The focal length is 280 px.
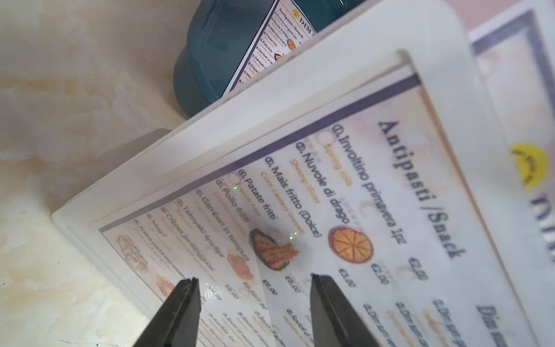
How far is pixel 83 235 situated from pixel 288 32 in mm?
304

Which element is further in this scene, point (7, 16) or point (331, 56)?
point (7, 16)

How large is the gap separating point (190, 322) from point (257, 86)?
72mm

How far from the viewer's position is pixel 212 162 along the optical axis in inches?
4.13

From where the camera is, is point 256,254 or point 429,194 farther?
point 256,254

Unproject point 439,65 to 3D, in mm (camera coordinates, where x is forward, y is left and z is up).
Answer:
(68, -39, 25)

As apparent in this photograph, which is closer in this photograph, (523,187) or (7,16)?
(523,187)

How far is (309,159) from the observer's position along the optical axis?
0.095 m

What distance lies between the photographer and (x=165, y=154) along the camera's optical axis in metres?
0.109

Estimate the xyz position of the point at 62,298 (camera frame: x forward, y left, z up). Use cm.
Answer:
(17.0, 13.5, -7.3)

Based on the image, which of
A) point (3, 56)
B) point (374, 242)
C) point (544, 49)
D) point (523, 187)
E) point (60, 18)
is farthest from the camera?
point (60, 18)

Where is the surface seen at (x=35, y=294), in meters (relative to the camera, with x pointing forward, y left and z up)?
(0.161, 0.145, -0.067)

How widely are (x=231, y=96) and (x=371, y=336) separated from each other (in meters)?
0.073

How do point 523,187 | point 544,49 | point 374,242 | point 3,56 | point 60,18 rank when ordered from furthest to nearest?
point 60,18, point 3,56, point 374,242, point 523,187, point 544,49

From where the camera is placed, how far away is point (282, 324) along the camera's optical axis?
5.87 inches

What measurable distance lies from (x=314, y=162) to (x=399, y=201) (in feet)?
0.096

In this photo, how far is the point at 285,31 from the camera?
1.106ft

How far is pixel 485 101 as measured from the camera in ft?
0.231

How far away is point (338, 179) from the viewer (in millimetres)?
96

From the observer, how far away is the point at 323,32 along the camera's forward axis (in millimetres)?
73

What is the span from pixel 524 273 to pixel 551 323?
0.071ft

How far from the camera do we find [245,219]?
4.62 inches

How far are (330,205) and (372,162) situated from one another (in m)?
0.022
